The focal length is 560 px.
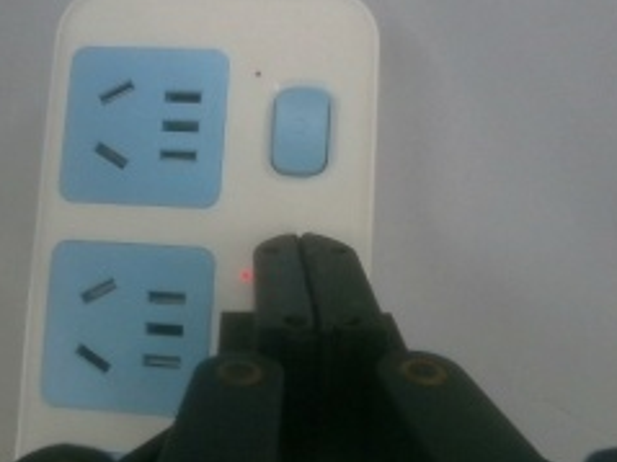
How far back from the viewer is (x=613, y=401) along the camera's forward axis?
0.459 feet

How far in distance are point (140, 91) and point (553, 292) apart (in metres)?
0.108

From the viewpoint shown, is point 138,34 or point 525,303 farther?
point 525,303

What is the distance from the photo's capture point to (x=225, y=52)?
11.7 cm

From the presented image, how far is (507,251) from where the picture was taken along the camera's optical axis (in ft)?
0.469

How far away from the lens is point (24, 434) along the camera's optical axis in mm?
107

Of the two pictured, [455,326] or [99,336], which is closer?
[99,336]

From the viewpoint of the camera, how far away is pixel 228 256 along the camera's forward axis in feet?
0.367

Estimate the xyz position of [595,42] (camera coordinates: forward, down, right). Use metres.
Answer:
(0.149, -0.047, 0.071)

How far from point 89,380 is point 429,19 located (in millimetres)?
120

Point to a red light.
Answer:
(243, 277)

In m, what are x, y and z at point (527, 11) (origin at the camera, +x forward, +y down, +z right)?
(0.150, -0.056, 0.055)

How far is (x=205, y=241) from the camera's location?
11.2 cm

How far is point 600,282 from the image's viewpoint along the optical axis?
0.469ft

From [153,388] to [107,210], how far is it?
0.037 metres

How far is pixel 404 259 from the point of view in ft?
0.466

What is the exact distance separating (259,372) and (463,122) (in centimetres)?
9.9
